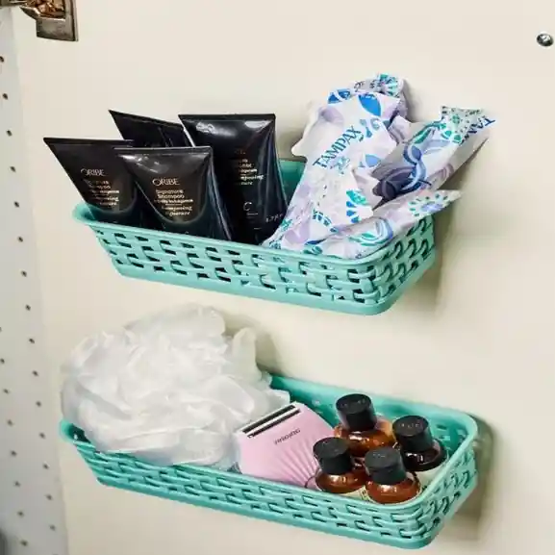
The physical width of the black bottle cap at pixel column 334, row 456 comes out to two centimetres.
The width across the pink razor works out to five centimetres.
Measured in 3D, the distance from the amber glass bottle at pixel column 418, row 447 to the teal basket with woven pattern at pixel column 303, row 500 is seven centimetres.
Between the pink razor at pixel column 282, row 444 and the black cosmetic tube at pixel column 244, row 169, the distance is sixteen centimetres.
